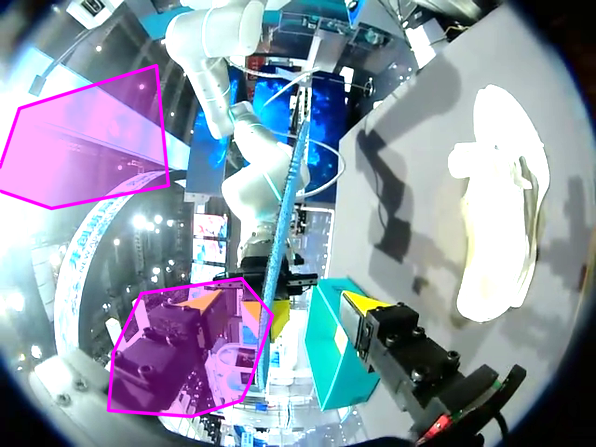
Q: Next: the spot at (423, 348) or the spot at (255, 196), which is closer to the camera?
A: The spot at (423, 348).
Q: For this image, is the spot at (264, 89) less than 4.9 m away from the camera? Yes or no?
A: Yes.
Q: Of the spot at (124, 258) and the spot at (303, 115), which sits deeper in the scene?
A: The spot at (124, 258).
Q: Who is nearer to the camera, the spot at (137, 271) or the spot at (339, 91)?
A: The spot at (339, 91).
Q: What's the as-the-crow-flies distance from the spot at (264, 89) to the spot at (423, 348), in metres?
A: Approx. 2.80 m.
